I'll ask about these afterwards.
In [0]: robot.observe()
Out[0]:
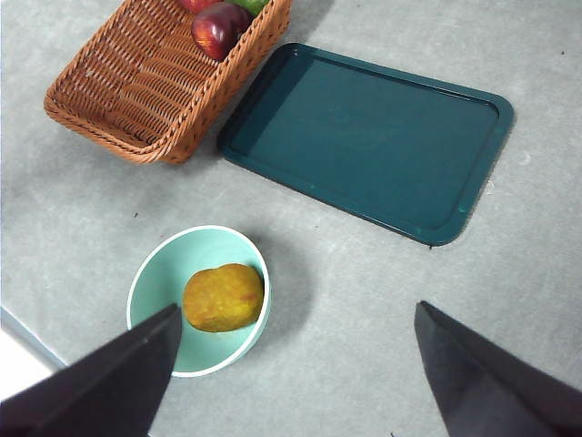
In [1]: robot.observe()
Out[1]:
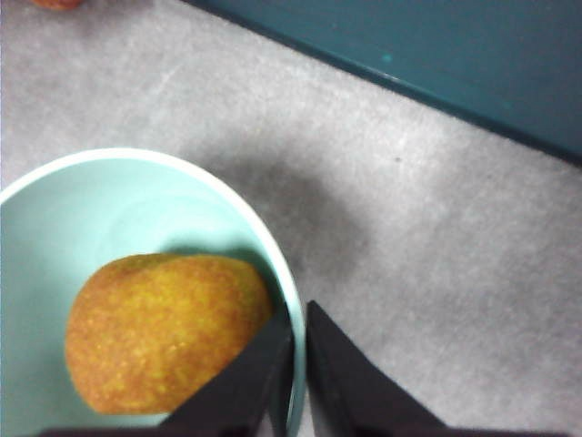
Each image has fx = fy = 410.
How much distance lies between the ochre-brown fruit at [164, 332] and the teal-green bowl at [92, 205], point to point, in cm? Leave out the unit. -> 6.0
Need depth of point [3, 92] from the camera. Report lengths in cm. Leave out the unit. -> 20.2
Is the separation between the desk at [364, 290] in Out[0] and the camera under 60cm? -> yes
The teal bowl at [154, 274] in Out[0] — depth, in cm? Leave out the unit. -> 35.2
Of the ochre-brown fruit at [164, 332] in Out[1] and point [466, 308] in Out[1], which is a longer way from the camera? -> point [466, 308] in Out[1]
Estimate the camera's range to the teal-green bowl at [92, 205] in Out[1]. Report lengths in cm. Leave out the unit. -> 14.8
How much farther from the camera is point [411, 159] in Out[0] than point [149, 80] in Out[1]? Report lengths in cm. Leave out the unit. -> 19.8
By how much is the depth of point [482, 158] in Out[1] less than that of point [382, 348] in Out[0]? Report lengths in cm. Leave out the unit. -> 17.3
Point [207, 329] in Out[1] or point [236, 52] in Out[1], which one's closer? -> point [207, 329] in Out[1]
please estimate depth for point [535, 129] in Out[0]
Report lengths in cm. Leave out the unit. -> 37.5
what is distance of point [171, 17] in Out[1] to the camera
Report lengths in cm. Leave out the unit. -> 19.1
